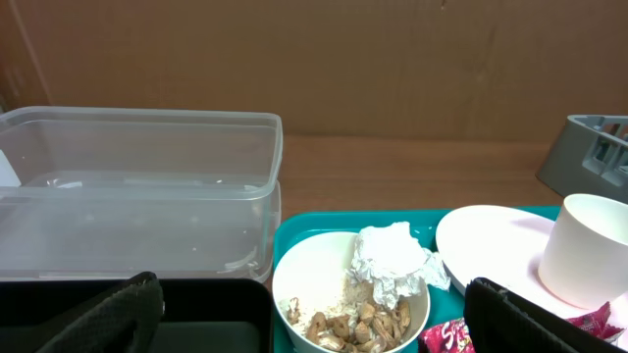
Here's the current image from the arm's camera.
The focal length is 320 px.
### If the white tissue at (393, 264)'s image x-coordinate (increasing rightward) were mistakenly reported using the cup at (583, 275)'s, would the value be too small or too large?
Too large.

### If a grasp were aimed at the exact centre of this view, on which side of the gripper would the cup at (583, 275) be, right or left?
Right.

